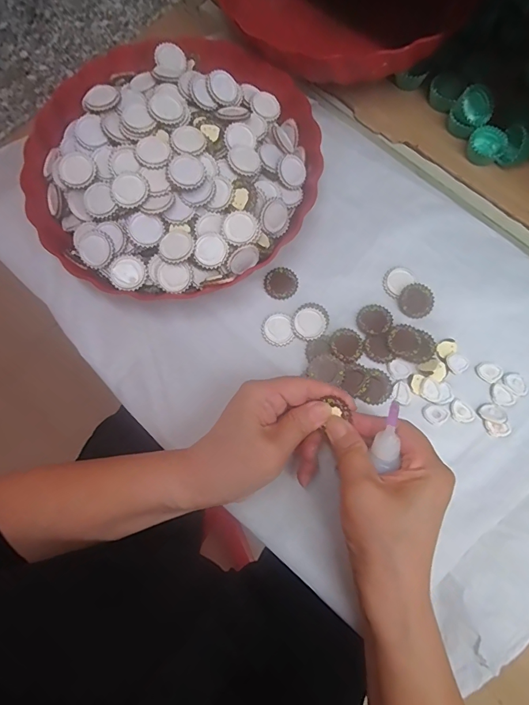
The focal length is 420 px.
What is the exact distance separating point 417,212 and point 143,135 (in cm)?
24.1

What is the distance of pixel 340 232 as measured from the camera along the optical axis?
1.201 ft

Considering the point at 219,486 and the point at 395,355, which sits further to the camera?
the point at 395,355

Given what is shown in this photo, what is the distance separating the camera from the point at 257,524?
316mm

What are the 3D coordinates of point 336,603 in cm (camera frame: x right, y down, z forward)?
(5.0, 17.6, 29.4)

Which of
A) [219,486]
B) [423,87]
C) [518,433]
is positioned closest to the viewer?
[219,486]

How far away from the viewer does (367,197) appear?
0.375m

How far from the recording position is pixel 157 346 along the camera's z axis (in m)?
0.352

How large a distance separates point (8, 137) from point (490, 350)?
1.602 feet

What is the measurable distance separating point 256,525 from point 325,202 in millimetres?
280

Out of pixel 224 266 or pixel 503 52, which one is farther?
pixel 503 52

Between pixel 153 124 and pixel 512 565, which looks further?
pixel 153 124

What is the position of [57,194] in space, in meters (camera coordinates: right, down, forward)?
(-0.173, -0.132, 0.343)

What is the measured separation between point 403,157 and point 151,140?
8.93 inches

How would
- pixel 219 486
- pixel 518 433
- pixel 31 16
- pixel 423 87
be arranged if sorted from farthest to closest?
pixel 31 16, pixel 423 87, pixel 518 433, pixel 219 486

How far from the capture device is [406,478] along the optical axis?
25.1 centimetres

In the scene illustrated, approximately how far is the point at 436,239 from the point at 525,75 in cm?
18.3

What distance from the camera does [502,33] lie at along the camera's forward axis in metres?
0.391

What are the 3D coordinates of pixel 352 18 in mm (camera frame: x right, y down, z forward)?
(97, -366, 448)

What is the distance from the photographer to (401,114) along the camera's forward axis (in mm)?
384

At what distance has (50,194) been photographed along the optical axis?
0.346 meters

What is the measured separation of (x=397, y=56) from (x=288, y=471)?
0.343 m

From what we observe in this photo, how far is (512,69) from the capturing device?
38.2 cm
